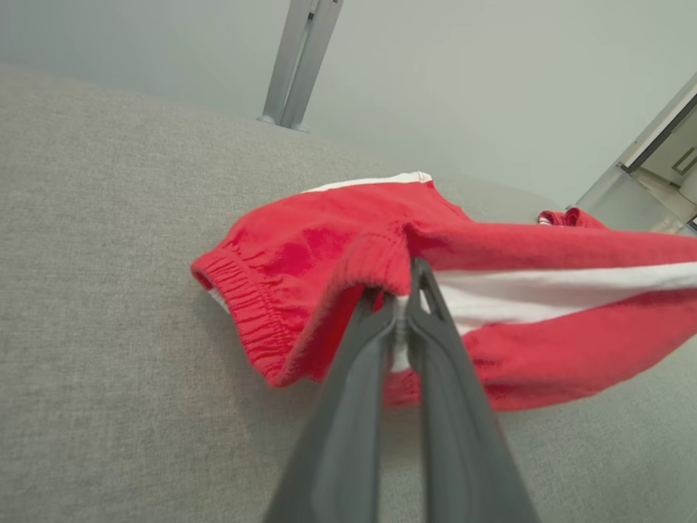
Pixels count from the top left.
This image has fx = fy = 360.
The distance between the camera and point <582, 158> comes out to 96 cm.
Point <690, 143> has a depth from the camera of 324 cm.
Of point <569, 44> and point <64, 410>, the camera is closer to point <64, 410>.
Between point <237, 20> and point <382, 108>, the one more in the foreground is point <237, 20>.
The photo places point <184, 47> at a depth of 58 cm.
